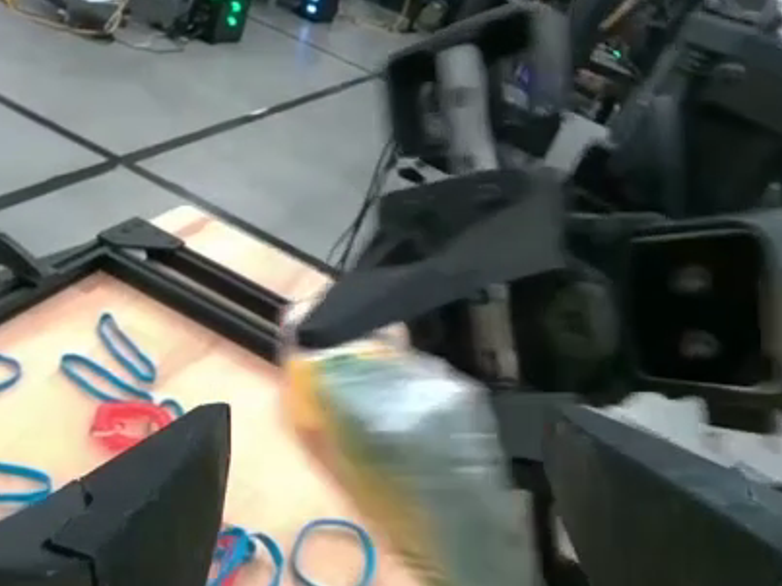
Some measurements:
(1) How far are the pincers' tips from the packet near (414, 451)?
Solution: 0.3 in
